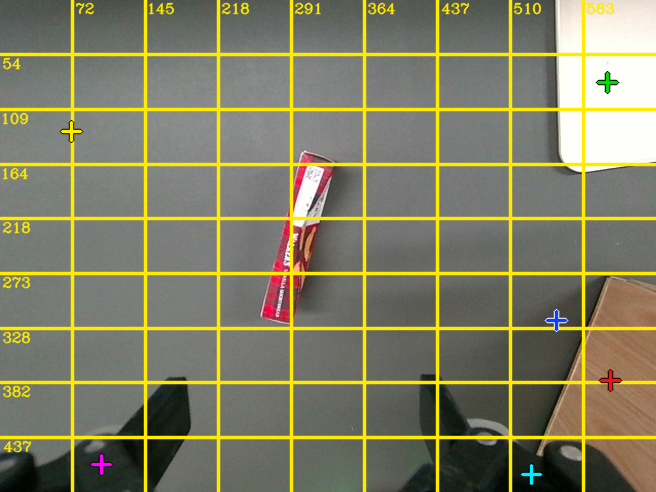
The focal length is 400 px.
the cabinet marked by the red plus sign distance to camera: 20.7 inches.
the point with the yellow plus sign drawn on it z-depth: 21.6 inches.
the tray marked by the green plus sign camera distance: 20.3 inches.
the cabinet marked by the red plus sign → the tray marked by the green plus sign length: 15.5 inches.
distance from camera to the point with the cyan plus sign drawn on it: 3.8 inches.
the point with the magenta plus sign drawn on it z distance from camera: 3.8 inches.
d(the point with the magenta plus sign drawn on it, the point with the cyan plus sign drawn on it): 4.1 inches.
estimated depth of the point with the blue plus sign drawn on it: 23.4 inches.
